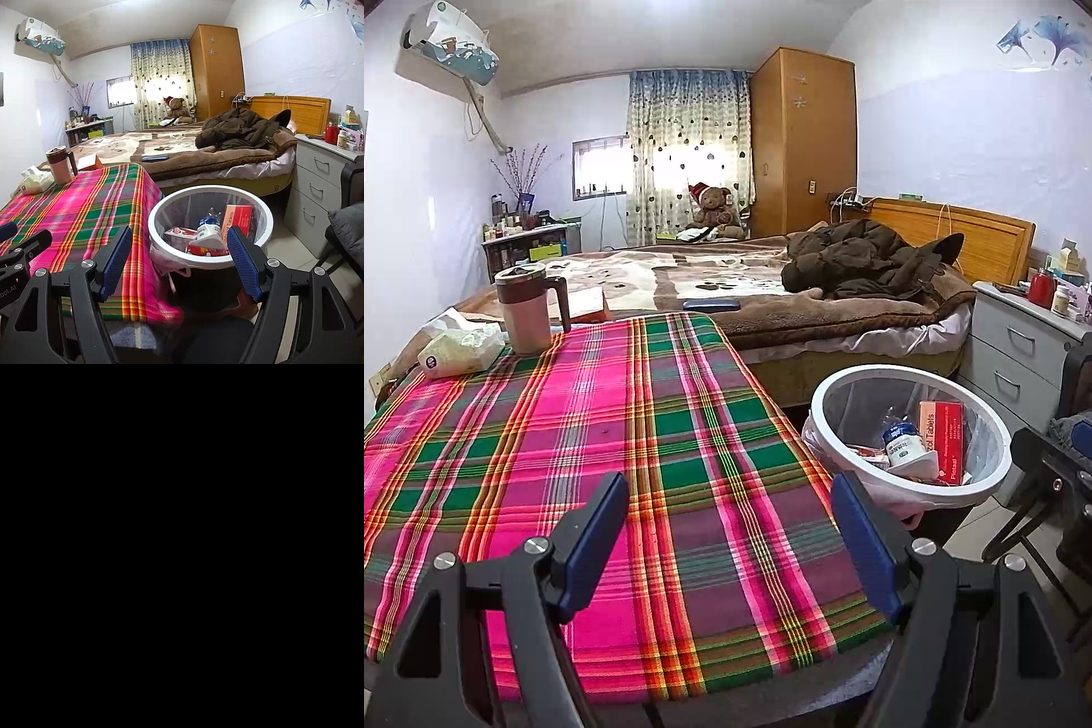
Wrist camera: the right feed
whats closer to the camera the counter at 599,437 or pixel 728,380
the counter at 599,437

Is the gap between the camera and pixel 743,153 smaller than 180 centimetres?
no

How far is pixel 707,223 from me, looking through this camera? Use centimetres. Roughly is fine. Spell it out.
two hundred sixty-one centimetres

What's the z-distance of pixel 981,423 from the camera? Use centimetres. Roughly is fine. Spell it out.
thirty-four centimetres

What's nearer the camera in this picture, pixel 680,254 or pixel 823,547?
pixel 823,547

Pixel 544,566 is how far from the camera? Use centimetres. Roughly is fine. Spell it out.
six centimetres

